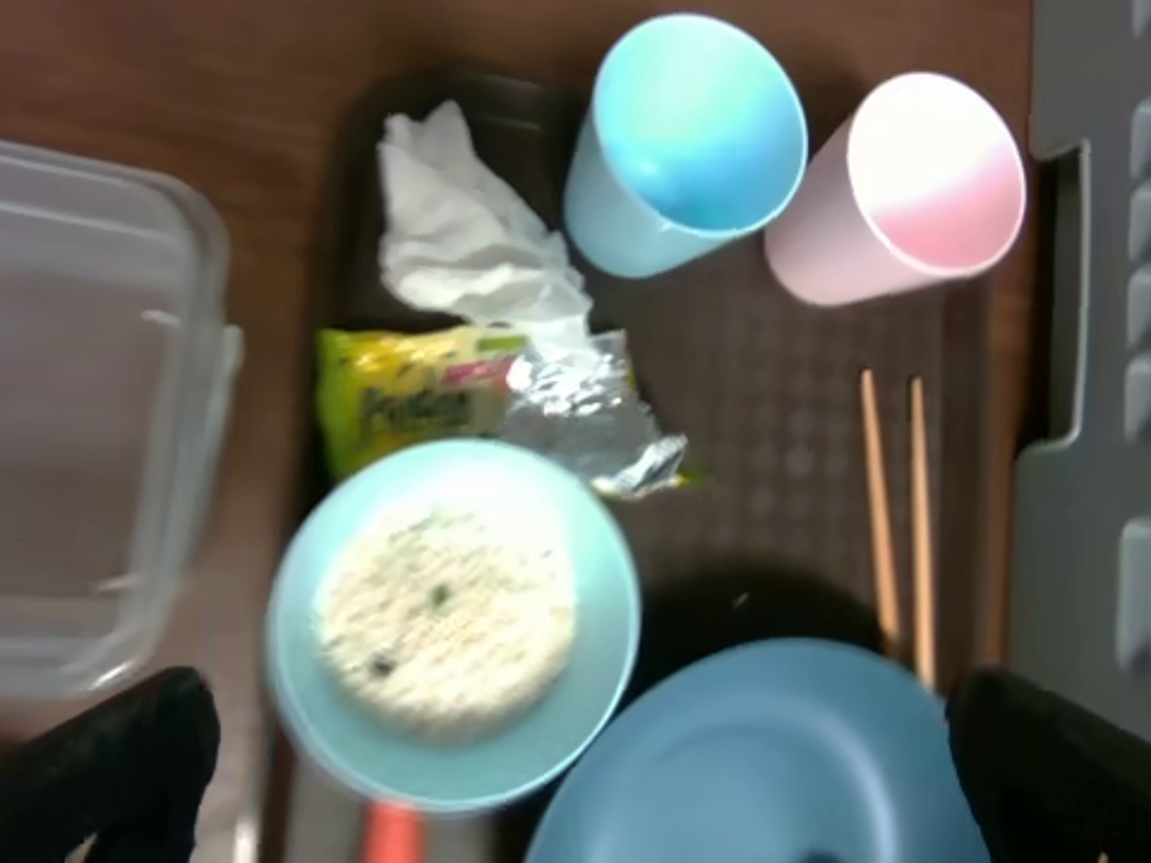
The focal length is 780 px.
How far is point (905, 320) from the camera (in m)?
0.368
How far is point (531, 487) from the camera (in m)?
0.273
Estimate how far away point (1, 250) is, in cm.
27.4
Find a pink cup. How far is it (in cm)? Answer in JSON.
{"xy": [900, 219], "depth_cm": 32.7}
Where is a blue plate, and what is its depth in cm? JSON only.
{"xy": [435, 777], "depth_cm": 25.8}
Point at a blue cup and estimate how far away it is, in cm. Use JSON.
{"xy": [691, 142], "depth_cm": 30.9}
